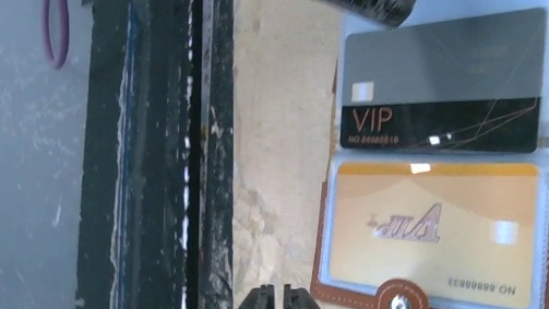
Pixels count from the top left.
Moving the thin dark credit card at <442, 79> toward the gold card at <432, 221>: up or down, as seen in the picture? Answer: down
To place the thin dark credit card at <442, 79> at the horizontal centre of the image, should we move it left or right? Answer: left
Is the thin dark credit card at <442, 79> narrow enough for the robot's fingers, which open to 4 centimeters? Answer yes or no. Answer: no
